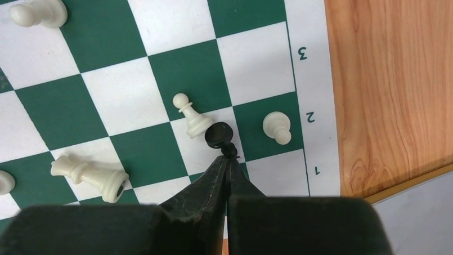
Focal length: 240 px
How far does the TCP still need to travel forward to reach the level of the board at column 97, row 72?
approx. 0.024 meters
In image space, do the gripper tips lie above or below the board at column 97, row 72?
below
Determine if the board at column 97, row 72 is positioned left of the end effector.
yes
